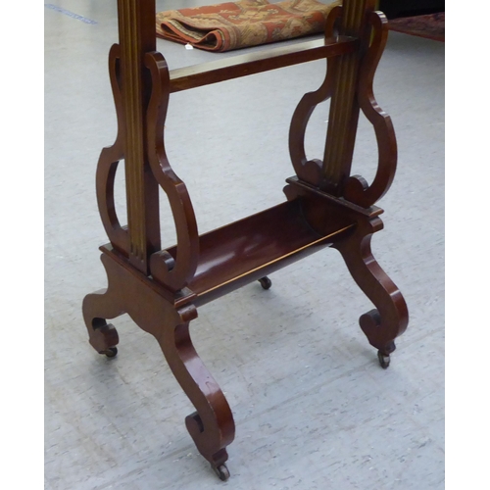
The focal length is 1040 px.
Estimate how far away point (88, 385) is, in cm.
182.8
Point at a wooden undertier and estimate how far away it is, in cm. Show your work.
Location: (257, 249)
Edges: (188, 284), (351, 221)
Span in pixels = sqrt((351 - 188)^2 + (284 - 221)^2) = 175 px
True span: about 30.0 cm
Depth = focal length * true span / span in pixels = 1040 * 30.0 / 175 = 178.3 cm
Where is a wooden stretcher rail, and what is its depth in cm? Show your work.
Location: (258, 62)
Edges: (171, 81), (356, 40)
Span in pixels = sqrt((356 - 171)^2 + (81 - 40)^2) = 189 px
True span: about 28.6 cm
Depth = focal length * true span / span in pixels = 1040 * 28.6 / 189 = 157.4 cm
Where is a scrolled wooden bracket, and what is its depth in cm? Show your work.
Location: (170, 184)
Edges: (152, 53), (181, 288)
Span in pixels = sqrt((181 - 152)^2 + (288 - 53)^2) = 237 px
True span: about 35.0 cm
Depth = focal length * true span / span in pixels = 1040 * 35.0 / 237 = 153.6 cm
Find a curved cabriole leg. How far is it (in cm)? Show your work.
Location: (199, 393)
Edges: (177, 311), (226, 479)
Span in pixels = sqrt((226 - 177)^2 + (479 - 311)^2) = 175 px
True span: about 27.5 cm
Depth = focal length * true span / span in pixels = 1040 * 27.5 / 175 = 163.4 cm
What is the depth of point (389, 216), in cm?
239.7
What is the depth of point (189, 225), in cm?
154.1
